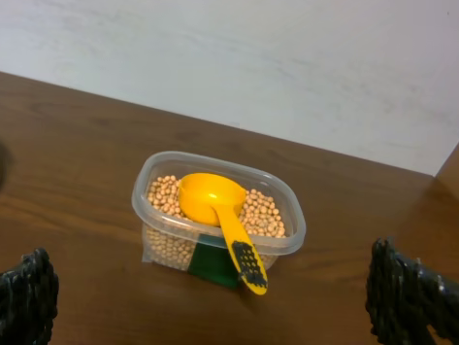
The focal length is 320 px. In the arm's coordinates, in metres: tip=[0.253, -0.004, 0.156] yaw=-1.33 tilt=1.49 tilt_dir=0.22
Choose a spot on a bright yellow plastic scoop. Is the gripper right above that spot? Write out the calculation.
Bright yellow plastic scoop: at (210, 186)
Going straight down, the gripper lands: below the picture
Offset right in the picture ≈ 0.027 m
Offset up in the picture ≈ 0.209 m
Picture right, in the arm's axes = (cos(yaw), sin(yaw)) = (cos(-1.33), sin(-1.33)) = (0.238, -0.971)
Picture up, in the arm's axes = (-sin(yaw), cos(yaw)) = (0.971, 0.238)
Move = offset right · picture right + offset up · picture up = 0.027 · (0.238, -0.971) + 0.209 · (0.971, 0.238) = (0.209, 0.024) m
Target = tip + move = (0.253, -0.004) + (0.209, 0.024) = (0.462, 0.020) m
Length of the move = √(0.209² + 0.024²) = 0.210 m
Lined up (within 0.02 m)? 0.210 ≥ 0.02, so no
